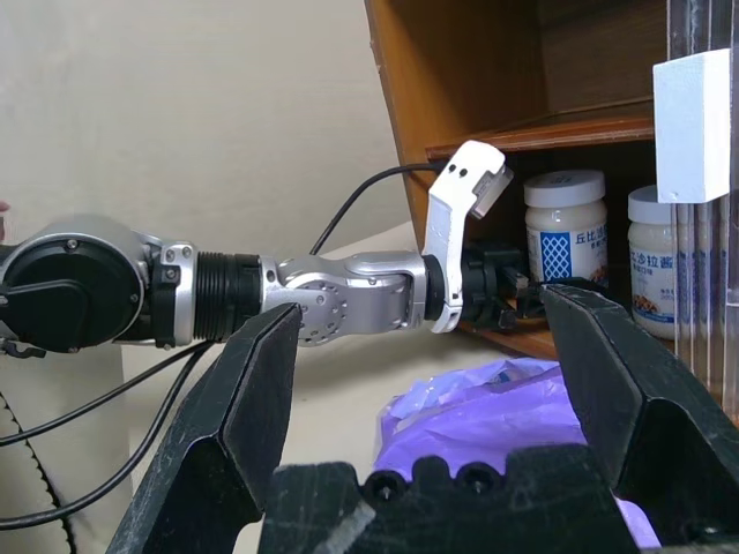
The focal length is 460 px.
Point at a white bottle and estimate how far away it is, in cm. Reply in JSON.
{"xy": [566, 216], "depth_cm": 29.1}
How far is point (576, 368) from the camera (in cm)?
9.1
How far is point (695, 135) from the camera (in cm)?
17.7
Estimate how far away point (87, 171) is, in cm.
89.0
